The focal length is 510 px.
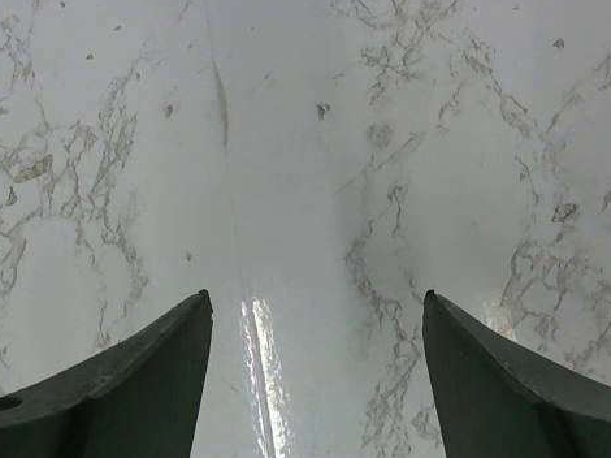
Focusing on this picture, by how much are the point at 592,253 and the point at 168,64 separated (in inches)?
9.33

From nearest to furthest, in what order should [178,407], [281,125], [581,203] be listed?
1. [178,407]
2. [581,203]
3. [281,125]

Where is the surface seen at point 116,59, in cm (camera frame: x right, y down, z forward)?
(-10.5, -9.5, 28.7)

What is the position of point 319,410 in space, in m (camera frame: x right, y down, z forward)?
(0.007, 0.090, 0.249)

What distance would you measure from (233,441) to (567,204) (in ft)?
0.659

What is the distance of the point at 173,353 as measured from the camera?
11.1 cm

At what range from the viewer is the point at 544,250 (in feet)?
0.771

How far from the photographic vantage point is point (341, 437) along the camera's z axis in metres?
0.246

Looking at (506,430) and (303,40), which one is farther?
(303,40)

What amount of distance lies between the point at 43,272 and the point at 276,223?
5.33 inches

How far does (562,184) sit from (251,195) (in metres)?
0.152

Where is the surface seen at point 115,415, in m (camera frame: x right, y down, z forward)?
(-0.030, 0.030, 0.082)

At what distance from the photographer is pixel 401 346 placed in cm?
24.4

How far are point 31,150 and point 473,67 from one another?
245 mm

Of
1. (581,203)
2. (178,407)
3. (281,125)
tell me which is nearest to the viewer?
(178,407)

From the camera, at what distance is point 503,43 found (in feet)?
0.809

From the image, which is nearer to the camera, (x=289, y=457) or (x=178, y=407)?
(x=178, y=407)

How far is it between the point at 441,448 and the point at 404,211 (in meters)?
0.114

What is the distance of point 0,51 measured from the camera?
30.2 cm

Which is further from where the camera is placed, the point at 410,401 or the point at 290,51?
the point at 290,51

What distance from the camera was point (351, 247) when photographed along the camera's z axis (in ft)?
0.829

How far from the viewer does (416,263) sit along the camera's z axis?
246 mm

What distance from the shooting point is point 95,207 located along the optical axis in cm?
28.2
